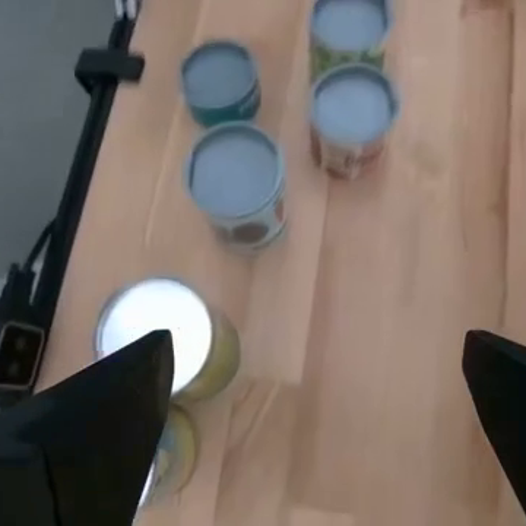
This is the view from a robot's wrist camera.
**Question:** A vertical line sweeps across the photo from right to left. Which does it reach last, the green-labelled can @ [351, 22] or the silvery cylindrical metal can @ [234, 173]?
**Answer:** the silvery cylindrical metal can

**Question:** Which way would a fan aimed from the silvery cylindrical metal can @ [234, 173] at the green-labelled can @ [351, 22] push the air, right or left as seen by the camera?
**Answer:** right

